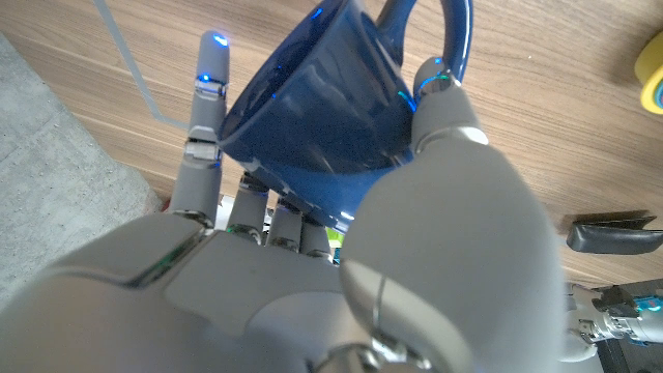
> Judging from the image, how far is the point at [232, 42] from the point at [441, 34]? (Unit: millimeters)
approximately 270 millimeters
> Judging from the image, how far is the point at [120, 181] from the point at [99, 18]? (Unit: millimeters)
approximately 550 millimeters
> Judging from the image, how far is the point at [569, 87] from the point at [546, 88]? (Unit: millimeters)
approximately 23 millimeters
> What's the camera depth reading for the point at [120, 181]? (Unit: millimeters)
approximately 725 millimeters
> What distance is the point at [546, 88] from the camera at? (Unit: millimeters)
approximately 284 millimeters
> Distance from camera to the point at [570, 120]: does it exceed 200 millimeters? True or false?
true
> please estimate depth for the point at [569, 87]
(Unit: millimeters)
approximately 278 millimeters
